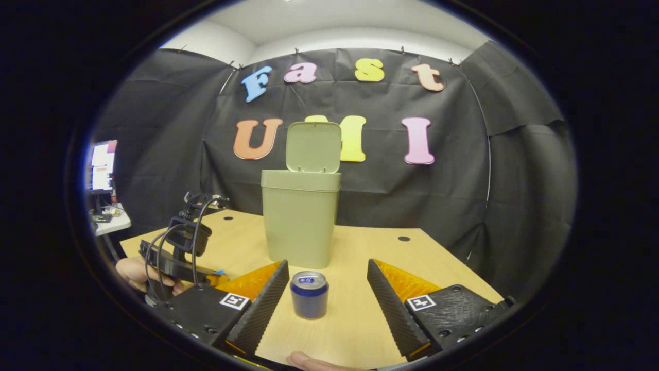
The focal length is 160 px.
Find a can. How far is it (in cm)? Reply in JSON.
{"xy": [309, 293], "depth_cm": 19.6}
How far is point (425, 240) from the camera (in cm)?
63.0
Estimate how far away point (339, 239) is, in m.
0.655
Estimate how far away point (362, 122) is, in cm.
83.7
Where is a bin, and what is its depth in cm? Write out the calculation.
Location: (301, 221)
Endpoints: (262, 194), (337, 195)
Span in pixels = √((337 - 262)² + (195 - 194)²) = 75 px
True span ≈ 19.2 cm
Depth = focal length × true span / span in pixels = 160 × 19.2 / 75 = 41.0 cm
